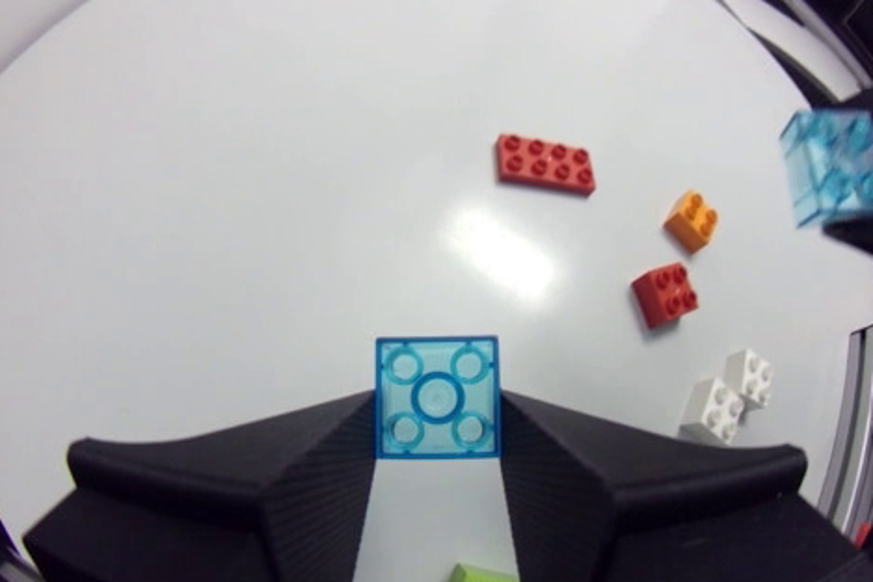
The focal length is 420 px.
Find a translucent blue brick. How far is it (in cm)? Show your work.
Pixel: (436, 372)
Edges: (436, 339), (438, 456)
Apparent size = √((438 - 436)² + (456 - 339)²) = 117 px
Real size ≈ 2.9 cm
Depth = focal length · real size / apparent size = 420 · 2.9 / 117 = 10.4 cm
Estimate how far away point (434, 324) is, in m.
0.21
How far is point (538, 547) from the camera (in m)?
0.06
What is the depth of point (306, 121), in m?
0.24
